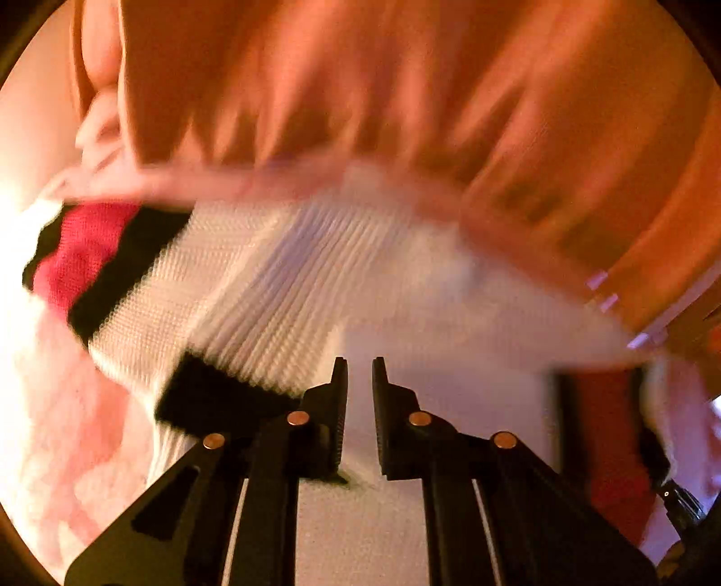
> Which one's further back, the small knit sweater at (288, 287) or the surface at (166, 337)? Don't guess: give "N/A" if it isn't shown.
the small knit sweater at (288, 287)
